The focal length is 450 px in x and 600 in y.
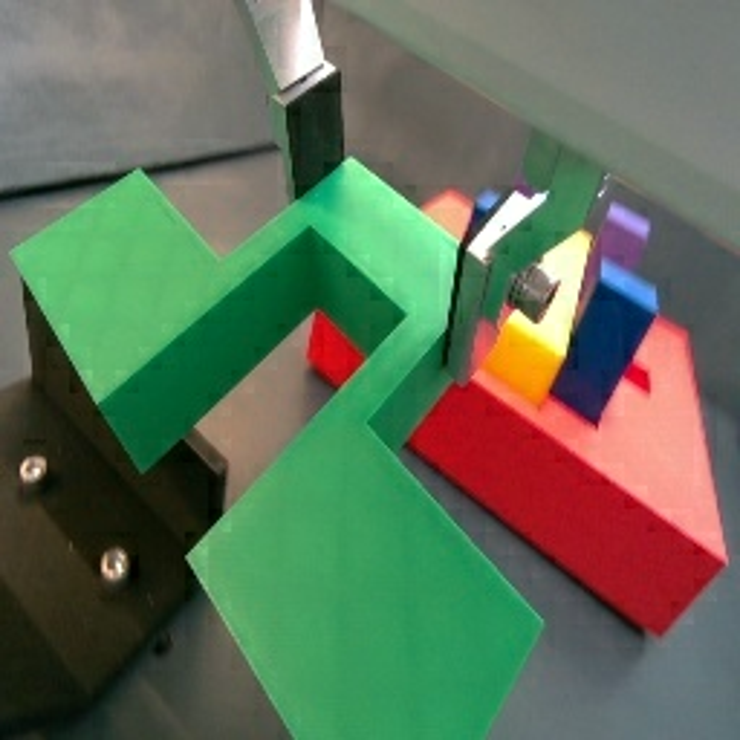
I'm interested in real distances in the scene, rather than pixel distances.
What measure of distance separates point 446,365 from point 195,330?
6.9 centimetres

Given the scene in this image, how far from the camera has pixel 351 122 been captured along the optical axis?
569 millimetres

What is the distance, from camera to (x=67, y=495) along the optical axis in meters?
0.186

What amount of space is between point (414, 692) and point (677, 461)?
237mm

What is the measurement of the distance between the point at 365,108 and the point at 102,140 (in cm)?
30.3

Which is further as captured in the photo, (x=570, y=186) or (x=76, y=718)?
(x=76, y=718)

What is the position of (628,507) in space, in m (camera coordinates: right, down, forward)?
(0.131, 0.051, 0.220)

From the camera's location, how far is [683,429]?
0.903ft

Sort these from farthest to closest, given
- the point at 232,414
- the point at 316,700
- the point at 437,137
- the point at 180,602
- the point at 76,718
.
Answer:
the point at 437,137 > the point at 232,414 > the point at 180,602 > the point at 76,718 > the point at 316,700

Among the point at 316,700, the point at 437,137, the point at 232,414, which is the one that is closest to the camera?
the point at 316,700

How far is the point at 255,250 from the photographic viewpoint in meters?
0.132

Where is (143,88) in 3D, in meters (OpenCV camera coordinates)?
(-0.200, -0.193, 0.409)

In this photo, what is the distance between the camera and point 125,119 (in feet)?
1.280

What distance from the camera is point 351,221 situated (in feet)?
0.446

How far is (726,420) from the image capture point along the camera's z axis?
1.426 ft

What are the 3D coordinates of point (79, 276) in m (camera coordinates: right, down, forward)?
(-0.082, -0.020, 0.129)

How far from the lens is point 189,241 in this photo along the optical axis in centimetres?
13.5

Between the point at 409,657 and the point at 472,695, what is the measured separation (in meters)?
0.012

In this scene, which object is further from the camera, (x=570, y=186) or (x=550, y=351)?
(x=550, y=351)

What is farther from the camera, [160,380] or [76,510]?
[76,510]

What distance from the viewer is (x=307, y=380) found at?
0.291 meters

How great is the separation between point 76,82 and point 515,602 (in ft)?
1.420

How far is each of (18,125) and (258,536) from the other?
0.361m
